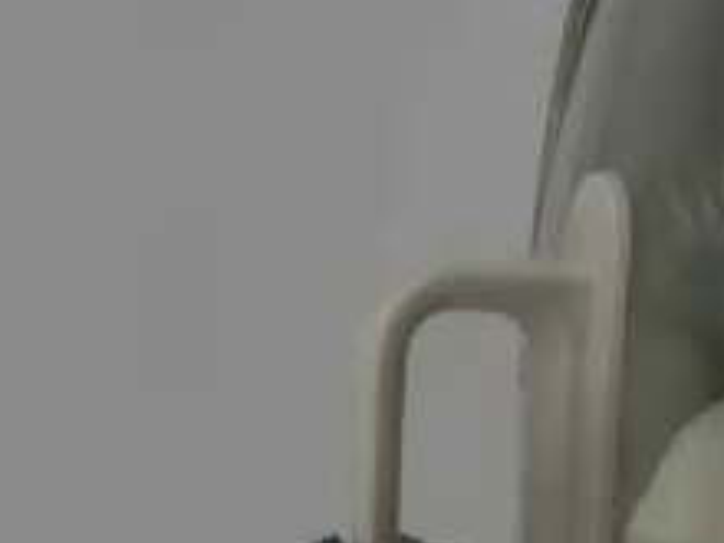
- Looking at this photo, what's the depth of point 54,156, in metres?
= 0.531
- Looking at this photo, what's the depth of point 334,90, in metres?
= 0.539
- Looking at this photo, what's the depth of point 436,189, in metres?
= 0.541
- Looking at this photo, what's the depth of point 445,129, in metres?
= 0.542
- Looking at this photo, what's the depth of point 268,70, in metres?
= 0.537
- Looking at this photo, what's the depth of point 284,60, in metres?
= 0.538
